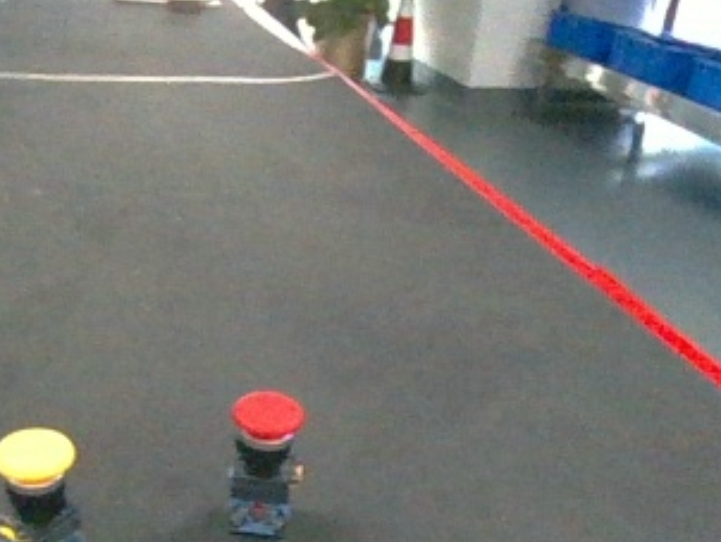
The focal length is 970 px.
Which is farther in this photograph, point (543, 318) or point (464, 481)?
point (543, 318)

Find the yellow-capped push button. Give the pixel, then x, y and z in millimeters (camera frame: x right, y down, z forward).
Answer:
[32,507], at (-160, 114, 448)

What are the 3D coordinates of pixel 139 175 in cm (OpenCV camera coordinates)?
(-24.4, -10.4, 107.1)

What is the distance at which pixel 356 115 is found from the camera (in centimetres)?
138.9

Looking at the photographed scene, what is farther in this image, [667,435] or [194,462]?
[667,435]

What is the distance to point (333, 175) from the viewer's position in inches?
45.07

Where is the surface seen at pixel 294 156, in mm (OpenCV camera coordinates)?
(-81, -136, 1195)

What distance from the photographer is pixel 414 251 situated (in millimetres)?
968

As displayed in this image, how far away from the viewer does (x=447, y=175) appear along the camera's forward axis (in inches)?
46.81

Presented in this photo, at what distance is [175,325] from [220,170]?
388mm

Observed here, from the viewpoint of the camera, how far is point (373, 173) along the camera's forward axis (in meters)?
1.170

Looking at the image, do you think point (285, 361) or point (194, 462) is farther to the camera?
point (285, 361)

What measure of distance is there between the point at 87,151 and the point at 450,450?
0.665m

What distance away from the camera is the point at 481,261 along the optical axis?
96.2 cm

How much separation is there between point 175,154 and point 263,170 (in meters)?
0.110

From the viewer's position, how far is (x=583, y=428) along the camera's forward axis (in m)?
0.696

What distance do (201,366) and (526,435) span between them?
0.787 ft

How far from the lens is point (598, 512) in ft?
1.966
